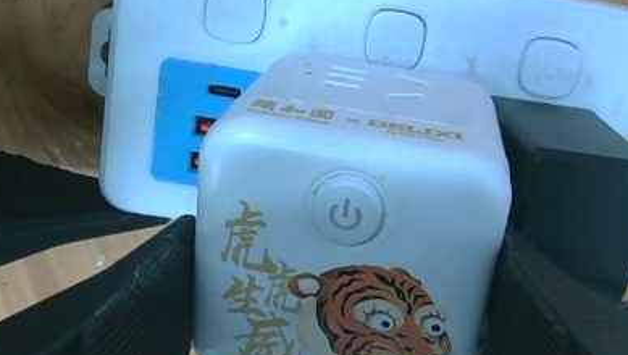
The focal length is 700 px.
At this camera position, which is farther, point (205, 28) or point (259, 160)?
point (205, 28)

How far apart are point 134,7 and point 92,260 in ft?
0.317

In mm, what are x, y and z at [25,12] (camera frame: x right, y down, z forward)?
(-84, -49, 207)

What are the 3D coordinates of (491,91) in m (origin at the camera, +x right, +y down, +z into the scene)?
(0.047, -0.023, 0.181)

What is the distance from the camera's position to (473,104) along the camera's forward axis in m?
0.149

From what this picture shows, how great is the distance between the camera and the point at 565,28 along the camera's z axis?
0.175 meters

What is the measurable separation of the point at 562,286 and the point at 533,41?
9.2 centimetres

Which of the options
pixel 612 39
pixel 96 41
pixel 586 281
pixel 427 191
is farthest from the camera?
pixel 96 41

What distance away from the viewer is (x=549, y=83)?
0.587ft

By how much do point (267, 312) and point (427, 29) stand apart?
85 mm

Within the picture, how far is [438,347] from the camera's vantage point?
0.428 feet

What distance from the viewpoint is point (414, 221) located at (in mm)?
124

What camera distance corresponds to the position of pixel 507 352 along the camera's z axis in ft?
0.385

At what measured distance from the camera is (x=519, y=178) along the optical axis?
145 mm

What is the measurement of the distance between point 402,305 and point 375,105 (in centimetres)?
4.0

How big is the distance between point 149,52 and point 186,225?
5.8 cm

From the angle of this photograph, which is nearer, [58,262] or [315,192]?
[315,192]

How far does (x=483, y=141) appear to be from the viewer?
0.418 feet

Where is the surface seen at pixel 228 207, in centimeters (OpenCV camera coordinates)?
(-1.5, 0.5, 12.7)

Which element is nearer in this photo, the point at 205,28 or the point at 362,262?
the point at 362,262

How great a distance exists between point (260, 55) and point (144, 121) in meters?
0.035

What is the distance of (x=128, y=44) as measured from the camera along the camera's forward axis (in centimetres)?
17.9

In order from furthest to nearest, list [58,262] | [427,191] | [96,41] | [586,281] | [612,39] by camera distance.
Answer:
1. [58,262]
2. [96,41]
3. [612,39]
4. [586,281]
5. [427,191]
